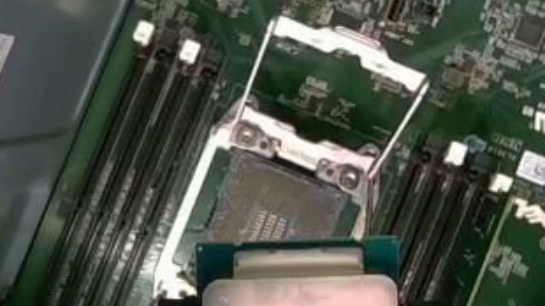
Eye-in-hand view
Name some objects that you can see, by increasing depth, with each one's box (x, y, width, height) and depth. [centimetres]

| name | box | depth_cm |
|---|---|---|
| black memory slot | [401, 165, 63, 136] | 28.8 |
| black memory slot | [373, 149, 59, 87] | 28.9 |
| black memory slot | [424, 171, 66, 128] | 28.9 |

